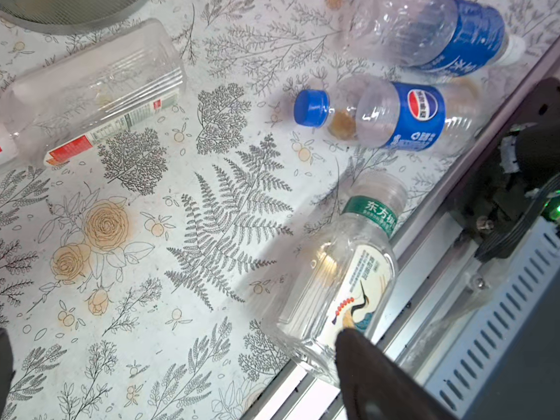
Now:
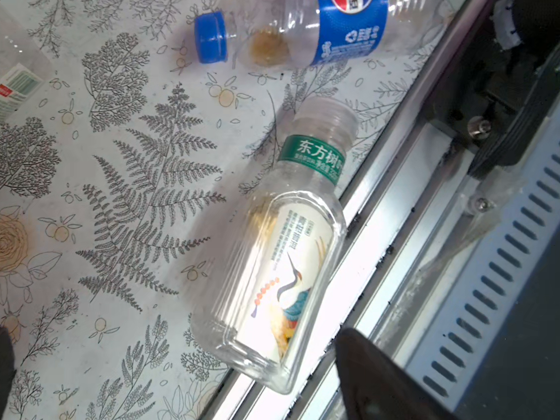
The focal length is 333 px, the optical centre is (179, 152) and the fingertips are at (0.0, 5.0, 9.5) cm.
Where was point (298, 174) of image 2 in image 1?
[367, 225]
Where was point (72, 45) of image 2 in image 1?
[192, 81]
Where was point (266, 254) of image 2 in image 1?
[344, 278]
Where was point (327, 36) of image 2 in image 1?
[399, 131]
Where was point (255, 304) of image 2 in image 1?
[335, 314]
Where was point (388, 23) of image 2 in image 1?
[441, 133]
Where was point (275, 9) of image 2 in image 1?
[348, 97]
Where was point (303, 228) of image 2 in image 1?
[372, 265]
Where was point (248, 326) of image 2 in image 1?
[327, 330]
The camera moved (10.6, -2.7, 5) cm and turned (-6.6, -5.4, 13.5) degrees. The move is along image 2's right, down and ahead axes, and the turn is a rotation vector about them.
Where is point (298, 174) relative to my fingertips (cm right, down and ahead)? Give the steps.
In image 1: (367, 225)
Lens distortion: small
Without the rotation = (367, 225) rotated by (6.6, 5.4, -13.5) degrees = (416, 138)
Disparity in x = 416 - 298 = 118 px
Pixels from centre = 416 - 179 = 237 px
Depth = (focal length * move right - pixels from centre * move ahead) / disparity = (333 * 10.6 - 237 * 5) / 118 = (3529.8 - 1185) / 118 = 2344.8 / 118 = 19.9 cm
Right of the camera = (x - centre x) * depth / focal length = (298 - 179) * 19.9 / 333 = 7.1 cm
Down from the camera = (y - centre y) * depth / focal length = (174 - 152) * 19.9 / 333 = 1.3 cm
Offset = (right, down, depth) - fingertips = (7.1, 1.3, 19.9) - (0.0, 5.0, 9.5) = (7.1, -3.7, 10.4) cm
Between the fingers? no
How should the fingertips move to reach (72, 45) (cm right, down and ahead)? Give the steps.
In image 1: (192, 81)
Lens distortion: small
Without the rotation = (192, 81) rotated by (6.6, 5.4, -13.5) degrees = (202, 35)
Disparity in x = 202 - 72 = 130 px
Pixels from centre = 202 - 179 = 23 px
Depth = (focal length * move right - pixels from centre * move ahead) / disparity = (333 * 10.6 - 23 * 5) / 130 = (3529.8 - 115) / 130 = 3414.8 / 130 = 26.3 cm
Right of the camera ~ -8.5 cm
Down from the camera ~ -7.9 cm
Offset = (right, down, depth) - fingertips = (-8.5, -7.9, 26.3) - (0.0, 5.0, 9.5) = (-8.5, -12.9, 16.8) cm
Between the fingers? no
